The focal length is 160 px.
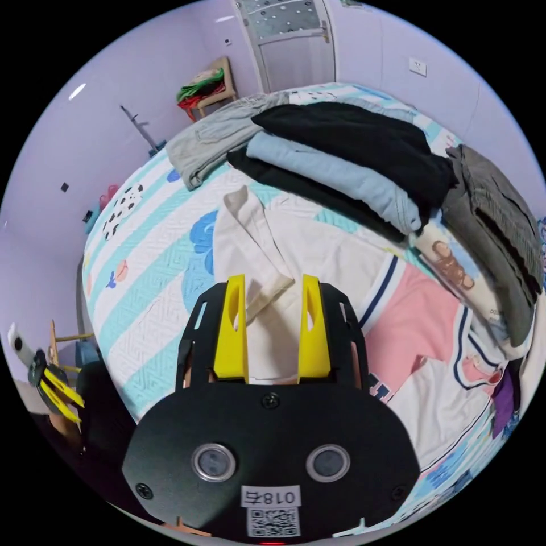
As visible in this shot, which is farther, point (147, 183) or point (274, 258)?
point (147, 183)

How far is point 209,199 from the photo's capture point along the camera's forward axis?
226 mm

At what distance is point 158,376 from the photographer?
0.15 meters

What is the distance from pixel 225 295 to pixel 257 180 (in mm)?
206

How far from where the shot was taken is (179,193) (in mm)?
244

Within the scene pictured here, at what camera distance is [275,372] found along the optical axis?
0.469ft

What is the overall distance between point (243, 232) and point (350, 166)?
5.69 inches

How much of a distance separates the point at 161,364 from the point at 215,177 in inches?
12.11

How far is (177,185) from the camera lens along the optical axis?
0.830ft

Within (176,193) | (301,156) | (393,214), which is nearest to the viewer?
(393,214)

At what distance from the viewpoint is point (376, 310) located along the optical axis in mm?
139

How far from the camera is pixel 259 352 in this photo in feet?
0.49

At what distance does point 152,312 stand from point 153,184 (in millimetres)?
304

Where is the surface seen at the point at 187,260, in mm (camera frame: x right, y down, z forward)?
(-118, -24, 197)

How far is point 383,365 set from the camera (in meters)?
0.13

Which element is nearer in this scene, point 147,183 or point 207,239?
point 207,239

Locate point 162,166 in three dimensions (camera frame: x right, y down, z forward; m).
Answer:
(-0.294, -0.291, 0.295)
